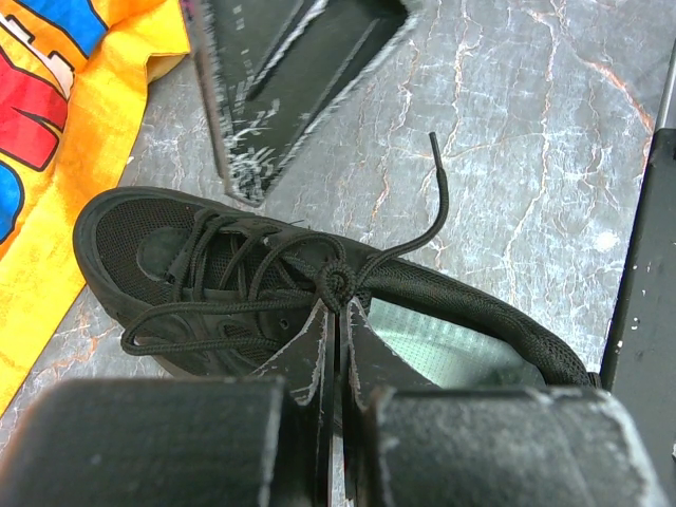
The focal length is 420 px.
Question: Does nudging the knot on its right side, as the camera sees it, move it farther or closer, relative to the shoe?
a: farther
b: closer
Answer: b

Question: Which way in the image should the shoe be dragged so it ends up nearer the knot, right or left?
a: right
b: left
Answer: a

